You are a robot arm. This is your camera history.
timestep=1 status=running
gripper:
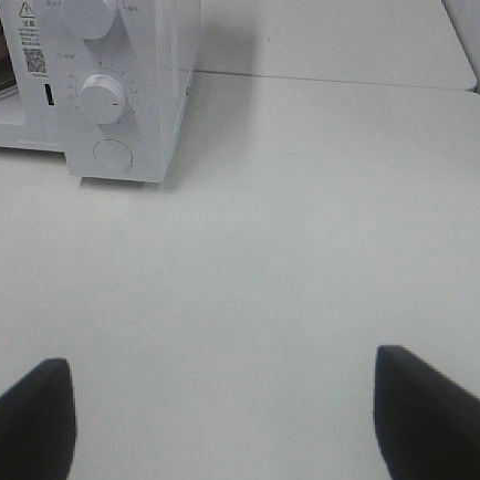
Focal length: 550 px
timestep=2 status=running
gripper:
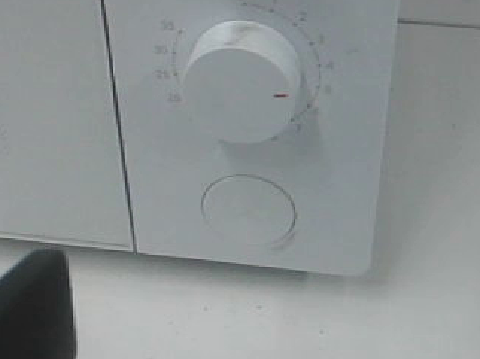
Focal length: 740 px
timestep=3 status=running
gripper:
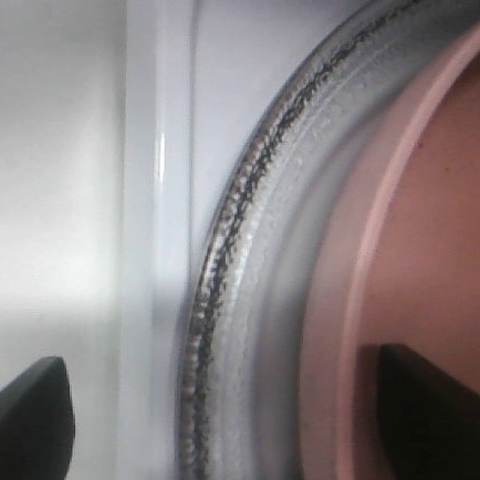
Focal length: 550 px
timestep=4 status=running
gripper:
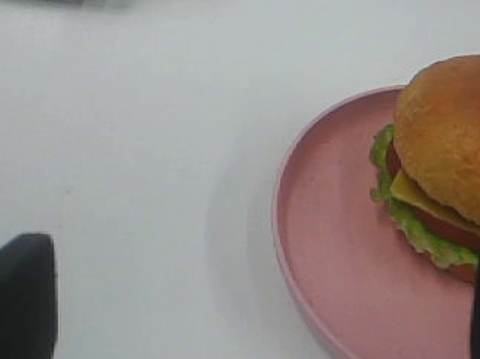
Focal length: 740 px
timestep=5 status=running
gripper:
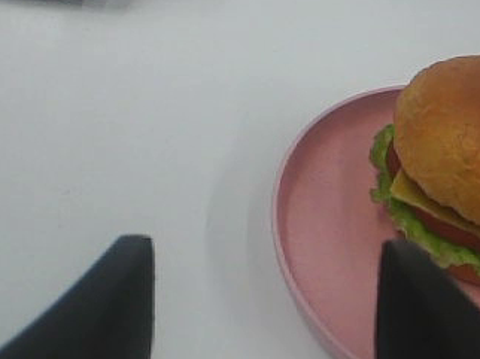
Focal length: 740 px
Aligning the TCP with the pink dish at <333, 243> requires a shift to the right.
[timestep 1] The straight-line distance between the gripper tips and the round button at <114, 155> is 41 cm.
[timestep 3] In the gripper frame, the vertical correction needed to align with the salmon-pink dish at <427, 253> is 2 cm up.
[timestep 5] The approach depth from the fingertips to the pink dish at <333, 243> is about 24 cm.
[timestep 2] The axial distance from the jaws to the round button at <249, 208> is 14 cm.
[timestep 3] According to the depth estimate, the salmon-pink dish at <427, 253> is 14 cm from the camera.
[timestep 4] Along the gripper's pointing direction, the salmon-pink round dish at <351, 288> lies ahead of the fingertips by 22 cm.
